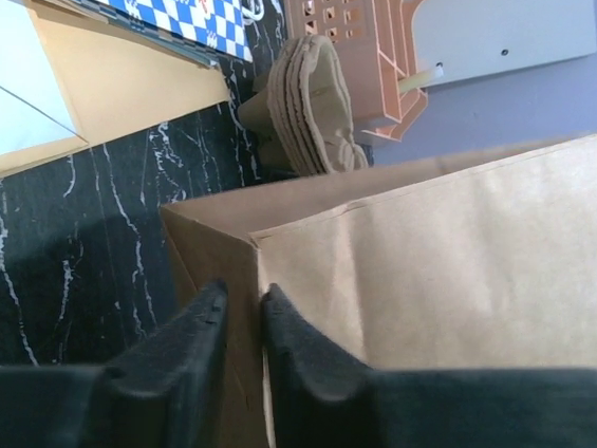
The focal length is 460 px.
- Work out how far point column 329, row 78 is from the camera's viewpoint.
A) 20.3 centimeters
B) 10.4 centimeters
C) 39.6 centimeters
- C) 39.6 centimeters
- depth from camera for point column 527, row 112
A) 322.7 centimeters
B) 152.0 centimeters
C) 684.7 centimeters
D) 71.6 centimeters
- D) 71.6 centimeters
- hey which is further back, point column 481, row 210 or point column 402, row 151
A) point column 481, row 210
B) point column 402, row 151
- B) point column 402, row 151
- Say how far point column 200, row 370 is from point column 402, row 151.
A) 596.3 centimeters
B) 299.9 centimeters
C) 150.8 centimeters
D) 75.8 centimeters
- D) 75.8 centimeters
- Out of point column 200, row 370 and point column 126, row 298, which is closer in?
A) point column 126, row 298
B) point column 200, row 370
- B) point column 200, row 370
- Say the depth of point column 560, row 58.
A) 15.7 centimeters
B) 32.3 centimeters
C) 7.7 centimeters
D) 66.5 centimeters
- D) 66.5 centimeters
